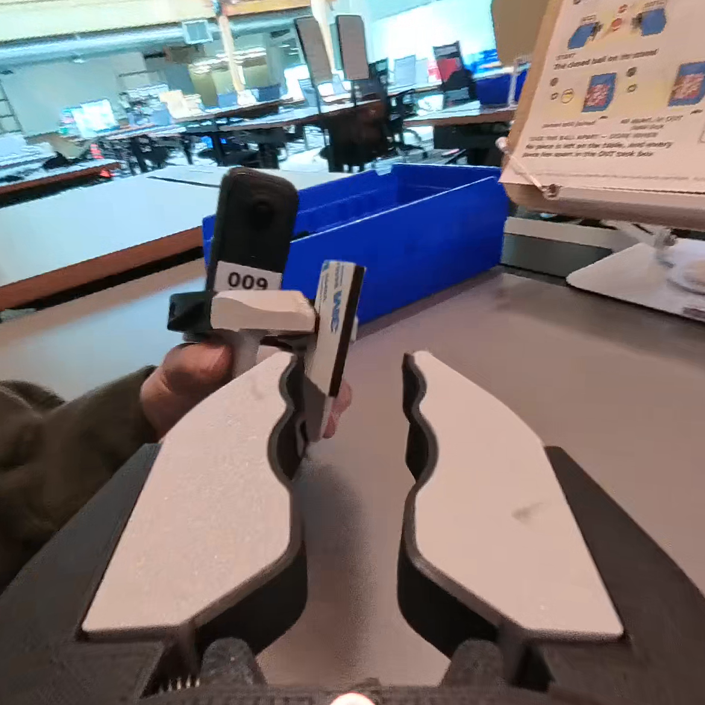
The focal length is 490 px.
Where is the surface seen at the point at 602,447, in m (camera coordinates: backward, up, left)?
(-0.286, -0.058, -0.149)

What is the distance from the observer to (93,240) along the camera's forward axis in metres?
0.868

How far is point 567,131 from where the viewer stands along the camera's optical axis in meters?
0.410

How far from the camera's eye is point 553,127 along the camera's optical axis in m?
0.419

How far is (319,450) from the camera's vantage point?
32.5 centimetres

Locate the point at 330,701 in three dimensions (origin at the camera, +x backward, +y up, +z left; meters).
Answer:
(-0.049, -0.038, 0.002)

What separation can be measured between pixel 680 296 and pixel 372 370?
0.907 ft

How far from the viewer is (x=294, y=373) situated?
0.394ft

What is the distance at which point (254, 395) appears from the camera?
0.352 feet

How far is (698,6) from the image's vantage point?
34.8cm

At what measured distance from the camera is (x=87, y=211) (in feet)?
3.942

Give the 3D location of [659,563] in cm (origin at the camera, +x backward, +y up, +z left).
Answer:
(-6.9, -3.1, -4.5)

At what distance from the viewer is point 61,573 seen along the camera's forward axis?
0.220 feet
